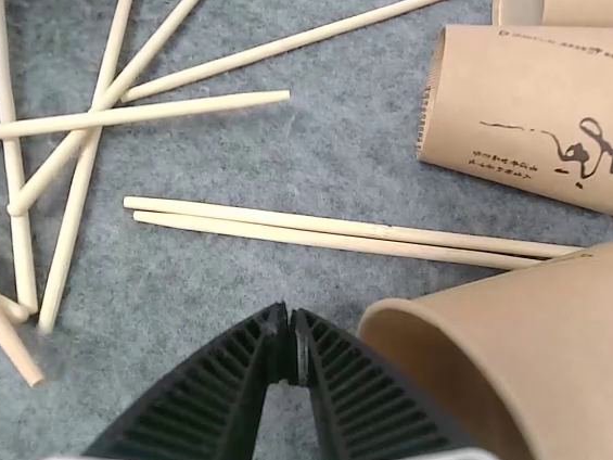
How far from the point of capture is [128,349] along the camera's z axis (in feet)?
0.544

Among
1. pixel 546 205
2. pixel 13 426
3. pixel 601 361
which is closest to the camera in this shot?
pixel 601 361

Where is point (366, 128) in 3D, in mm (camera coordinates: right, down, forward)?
(26, -44, 213)

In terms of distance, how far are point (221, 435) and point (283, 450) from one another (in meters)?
0.080

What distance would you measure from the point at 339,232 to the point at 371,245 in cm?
1.4

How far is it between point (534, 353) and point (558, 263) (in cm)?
5.0

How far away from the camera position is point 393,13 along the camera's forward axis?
245mm

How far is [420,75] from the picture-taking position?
9.05 inches

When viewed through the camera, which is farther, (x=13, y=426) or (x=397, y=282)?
(x=397, y=282)

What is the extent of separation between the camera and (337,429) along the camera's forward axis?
86mm

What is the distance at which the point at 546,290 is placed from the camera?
126 millimetres

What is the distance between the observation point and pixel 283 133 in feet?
0.681

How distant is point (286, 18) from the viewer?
238mm

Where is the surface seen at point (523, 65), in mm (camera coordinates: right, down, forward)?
(72, -55, 161)

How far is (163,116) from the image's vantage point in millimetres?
199

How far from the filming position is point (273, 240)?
0.611 feet

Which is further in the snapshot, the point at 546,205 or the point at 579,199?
the point at 546,205

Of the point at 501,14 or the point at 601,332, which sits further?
the point at 501,14

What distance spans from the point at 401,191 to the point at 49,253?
0.135 m

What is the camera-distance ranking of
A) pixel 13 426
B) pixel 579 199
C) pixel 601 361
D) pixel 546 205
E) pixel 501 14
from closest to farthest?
pixel 601 361 < pixel 13 426 < pixel 579 199 < pixel 546 205 < pixel 501 14

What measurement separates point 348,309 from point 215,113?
0.327 feet

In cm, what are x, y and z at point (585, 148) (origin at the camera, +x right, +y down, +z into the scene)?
(9.3, -2.7, 16.1)
